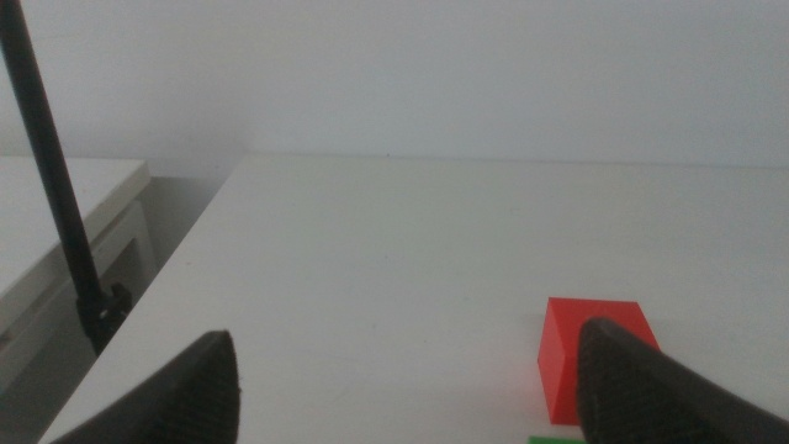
Q: Would a gripper nudging the dark thin stand pole at pixel <56, 196> straight to the image's closest side edge push it left or right?
A: Left.
Q: A stop to keep the dark thin stand pole at pixel <56, 196> from being dragged toward the gripper should go on which side of the dark thin stand pole at pixel <56, 196>, left or right, in the camera's view?
A: Right.
Q: If the dark thin stand pole at pixel <56, 196> were picked up and set down right beside the red cube at pixel <564, 352>, would it have moved mostly away from the camera or toward the camera?
A: Toward the camera.
